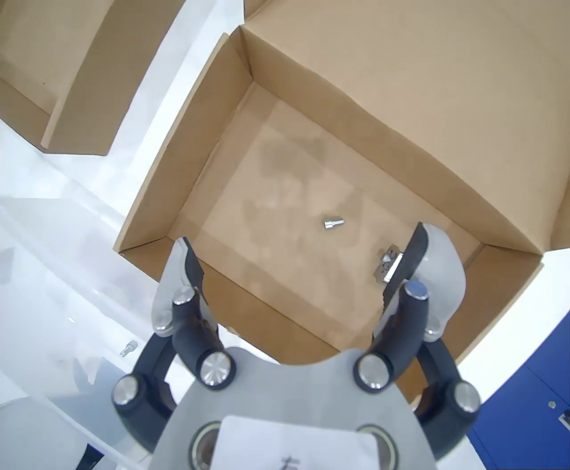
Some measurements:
* **the surface at x=80, y=307 → the surface at x=433, y=274 length:** 42.2 cm.
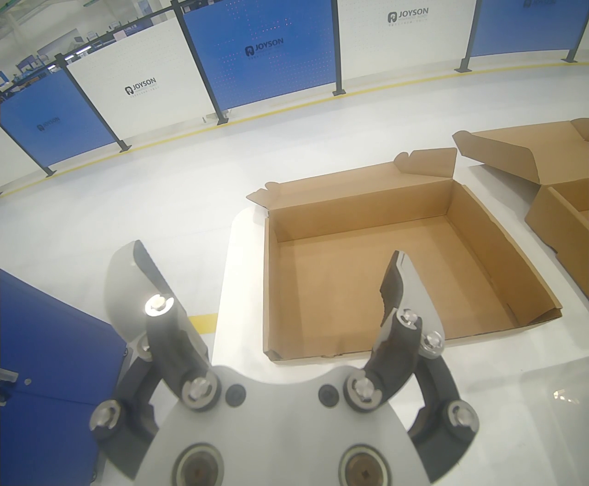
* **the surface at x=98, y=118 → the surface at x=86, y=49 length:** 81.4 cm.
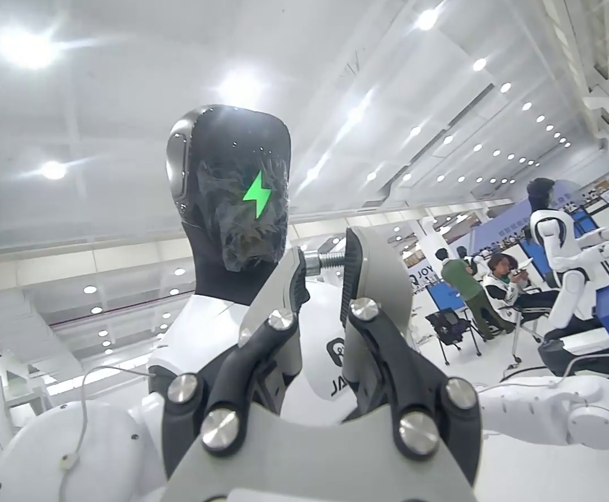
* **the surface at x=125, y=3 → the surface at x=432, y=118 length:** 460.9 cm.
